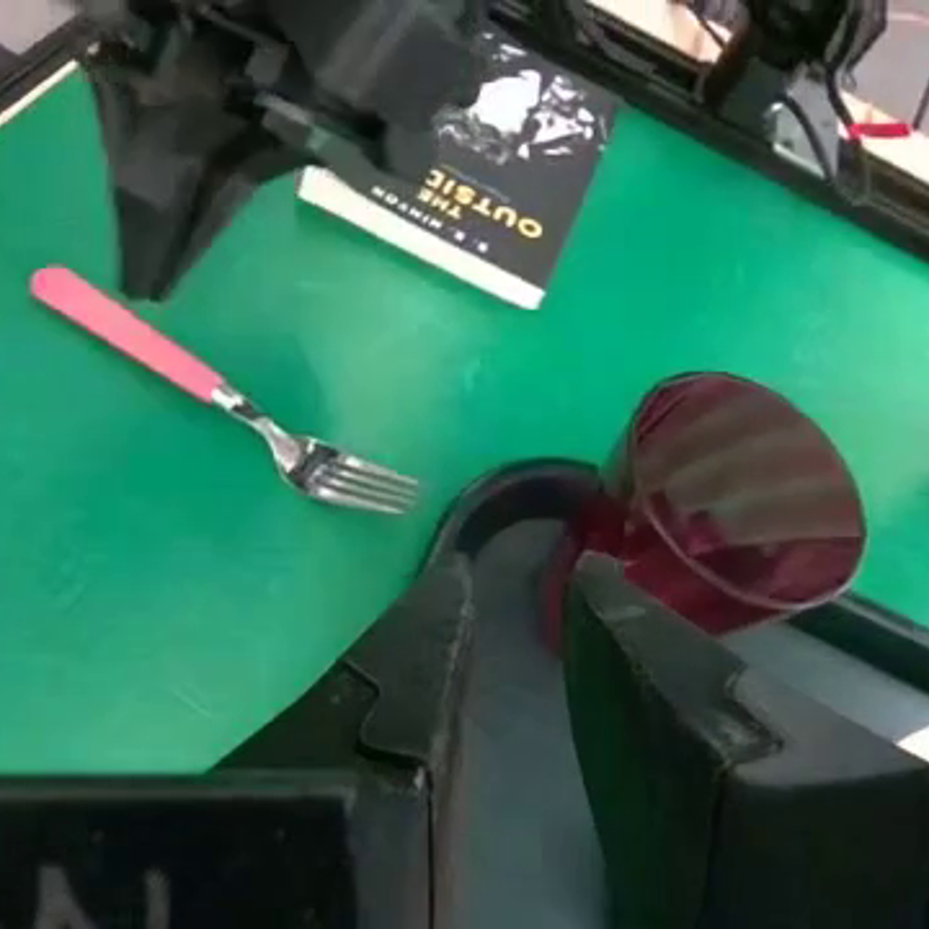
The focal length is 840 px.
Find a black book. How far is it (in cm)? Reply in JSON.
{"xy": [478, 218], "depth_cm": 46.7}
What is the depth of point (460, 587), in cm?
9.2
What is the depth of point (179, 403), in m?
0.367
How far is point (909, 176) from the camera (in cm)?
65.6
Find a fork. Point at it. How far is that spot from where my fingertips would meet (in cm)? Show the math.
Where the fingertips would meet: pixel (537, 606), depth ≈ 10.9 cm
Fork: pixel (347, 481), depth ≈ 36.9 cm
Forward = object depth - fingertip depth = 36.9 - 10.9 = 26.0 cm
Right of the fingertips ≈ -5.8 cm
Down from the fingertips ≈ -1.1 cm
Total distance = sqrt(forward^2 + right^2 + down^2) = sqrt(26.0^2 + (-5.8)^2 + (-1.1)^2) = 26.7 cm
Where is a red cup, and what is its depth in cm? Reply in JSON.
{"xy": [726, 514], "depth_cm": 33.8}
